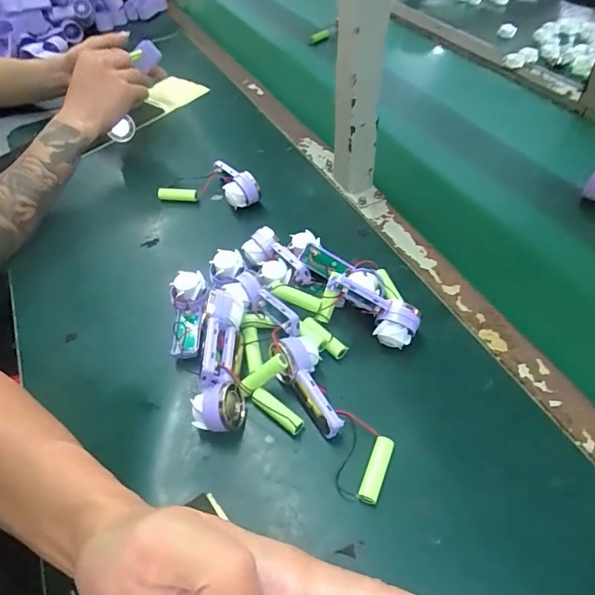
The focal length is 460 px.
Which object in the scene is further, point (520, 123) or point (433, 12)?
point (433, 12)

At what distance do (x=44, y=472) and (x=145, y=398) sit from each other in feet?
0.531

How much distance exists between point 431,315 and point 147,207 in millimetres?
407

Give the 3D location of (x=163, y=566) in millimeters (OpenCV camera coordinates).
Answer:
(-49, 98, 168)

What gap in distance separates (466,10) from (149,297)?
1.020 metres

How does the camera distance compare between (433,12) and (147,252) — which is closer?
(147,252)

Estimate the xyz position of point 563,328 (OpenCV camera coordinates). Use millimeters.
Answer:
(369, 43, 639)

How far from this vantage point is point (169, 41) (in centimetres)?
111.1

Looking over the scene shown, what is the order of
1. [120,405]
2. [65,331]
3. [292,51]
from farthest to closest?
[292,51] → [65,331] → [120,405]

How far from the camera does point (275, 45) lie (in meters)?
1.090

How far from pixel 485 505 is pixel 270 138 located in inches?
23.74

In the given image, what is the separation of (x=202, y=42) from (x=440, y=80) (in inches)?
21.54

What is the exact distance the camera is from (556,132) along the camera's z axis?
0.757 m

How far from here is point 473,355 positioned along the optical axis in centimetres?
43.2

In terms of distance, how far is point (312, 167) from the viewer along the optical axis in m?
0.673

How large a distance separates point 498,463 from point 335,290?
0.638 ft

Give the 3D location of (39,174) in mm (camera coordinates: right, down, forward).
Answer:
(-317, -151, 566)

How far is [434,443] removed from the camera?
384 mm

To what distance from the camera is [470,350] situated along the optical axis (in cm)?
43.6

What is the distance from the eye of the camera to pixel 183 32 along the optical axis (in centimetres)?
110.9

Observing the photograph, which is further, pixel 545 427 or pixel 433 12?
pixel 433 12

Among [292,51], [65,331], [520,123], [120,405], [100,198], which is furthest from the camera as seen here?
[292,51]

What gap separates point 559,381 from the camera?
1.331 ft
